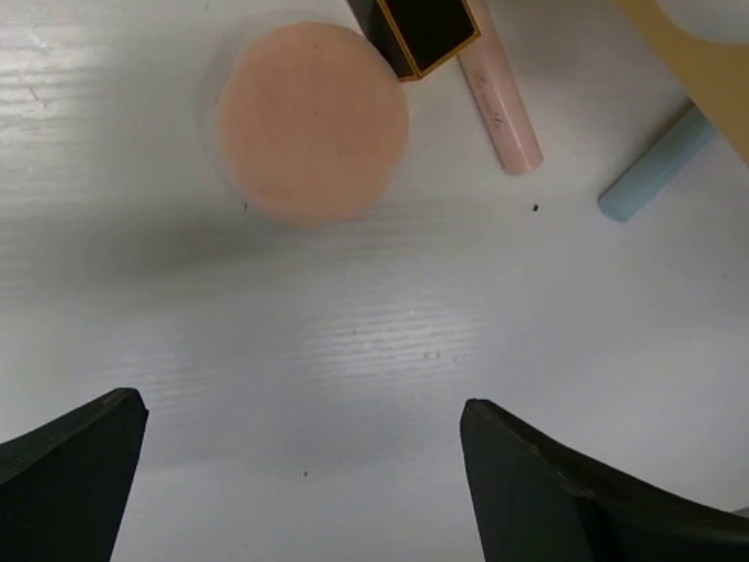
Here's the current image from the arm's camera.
Check whether the round peach compact measures more than 10 centimeters from side to side.
no

In three-dimensional space, how far apart are the round peach compact located at x=311, y=107 and the slim pink tube located at x=484, y=62? Round it.
about 6 centimeters

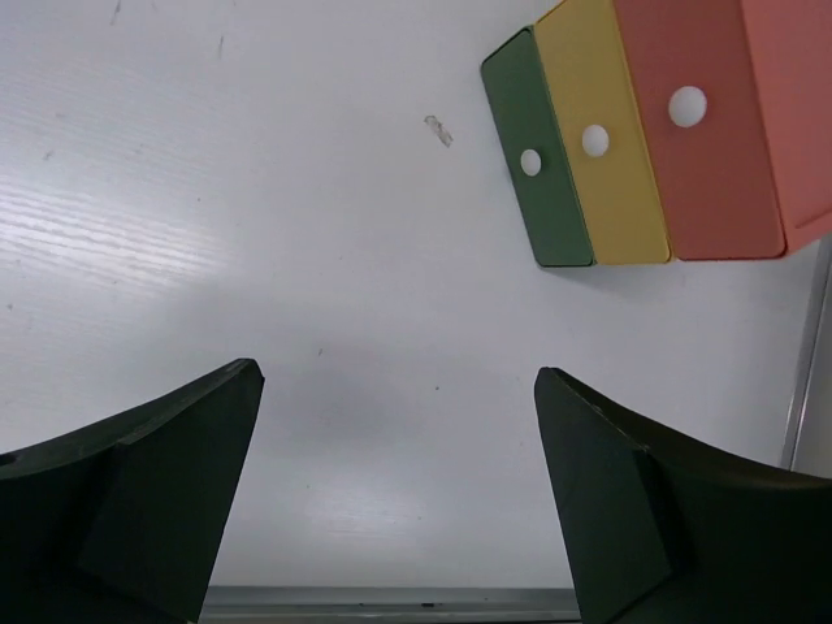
In three-dimensional space, how far apart are the white knob located at x=689, y=103 and the green drawer located at x=512, y=72? Round it.
about 16 centimeters

